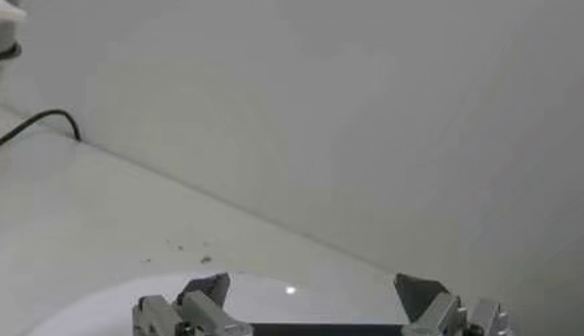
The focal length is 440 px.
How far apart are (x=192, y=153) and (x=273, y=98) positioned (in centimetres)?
13.7

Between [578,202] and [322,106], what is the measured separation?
0.31m

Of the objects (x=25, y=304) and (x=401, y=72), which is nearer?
(x=25, y=304)

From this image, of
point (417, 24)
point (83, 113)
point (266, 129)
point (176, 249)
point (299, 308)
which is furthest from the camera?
point (83, 113)

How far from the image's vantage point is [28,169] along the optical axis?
49.9 centimetres

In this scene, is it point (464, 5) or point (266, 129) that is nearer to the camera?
point (464, 5)

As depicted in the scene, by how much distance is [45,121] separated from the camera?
0.64m

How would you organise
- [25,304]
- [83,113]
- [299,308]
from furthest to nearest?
[83,113], [299,308], [25,304]

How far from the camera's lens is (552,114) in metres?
0.47

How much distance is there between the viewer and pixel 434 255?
53.7cm

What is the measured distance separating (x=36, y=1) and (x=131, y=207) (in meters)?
0.35

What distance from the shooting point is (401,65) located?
50.3cm

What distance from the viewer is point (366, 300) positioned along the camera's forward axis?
467mm

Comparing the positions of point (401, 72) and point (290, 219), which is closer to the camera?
point (401, 72)

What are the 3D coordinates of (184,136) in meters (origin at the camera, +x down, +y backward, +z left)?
(-0.043, -0.591, 0.146)

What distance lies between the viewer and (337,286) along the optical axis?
47.8cm

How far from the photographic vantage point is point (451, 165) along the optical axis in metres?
0.51

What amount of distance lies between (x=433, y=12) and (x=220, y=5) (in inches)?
10.06

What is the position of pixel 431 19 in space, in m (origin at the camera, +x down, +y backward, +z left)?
(-0.165, -0.485, -0.155)

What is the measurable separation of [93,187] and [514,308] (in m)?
0.53

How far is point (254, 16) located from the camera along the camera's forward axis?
53.8 cm

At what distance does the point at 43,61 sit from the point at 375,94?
0.48 meters

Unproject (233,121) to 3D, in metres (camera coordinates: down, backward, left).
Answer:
(-0.060, -0.569, 0.076)
